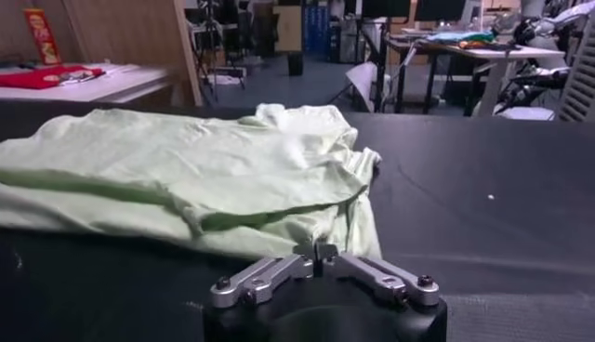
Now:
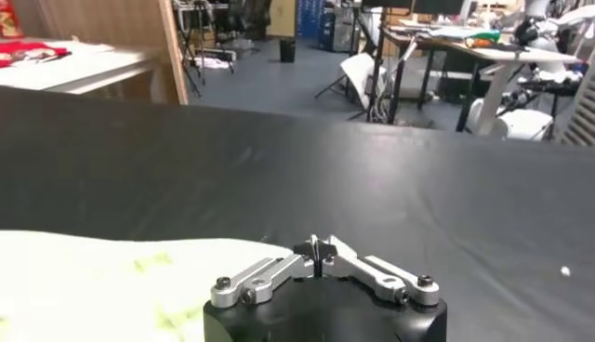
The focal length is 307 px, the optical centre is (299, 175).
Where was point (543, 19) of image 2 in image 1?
[539, 18]
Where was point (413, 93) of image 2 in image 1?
[418, 97]
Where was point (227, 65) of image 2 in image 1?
[238, 81]
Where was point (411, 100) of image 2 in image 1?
[417, 104]
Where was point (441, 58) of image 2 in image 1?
[445, 63]
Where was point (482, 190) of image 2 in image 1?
[443, 153]
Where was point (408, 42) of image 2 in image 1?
[408, 48]
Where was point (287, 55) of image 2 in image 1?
[295, 68]
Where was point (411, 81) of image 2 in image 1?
[417, 87]
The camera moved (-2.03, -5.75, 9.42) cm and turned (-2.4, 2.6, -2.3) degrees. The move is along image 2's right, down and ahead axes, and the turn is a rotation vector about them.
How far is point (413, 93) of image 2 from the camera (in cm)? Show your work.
In image 1: (418, 97)
Lens distortion: small
Without the rotation = (418, 97) rotated by (2.4, -2.6, 2.3) degrees = (407, 89)
Shift in x = 407 - 413 = -6 px, too small to triangulate
Depth by eye ~ 332.2 cm
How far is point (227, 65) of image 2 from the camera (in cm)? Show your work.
In image 1: (238, 81)
Lens distortion: small
Without the rotation = (238, 81) rotated by (2.4, -2.6, 2.3) degrees = (227, 63)
Shift in y = 63 - 65 = -2 px, too small to triangulate
Depth by eye ~ 435.3 cm
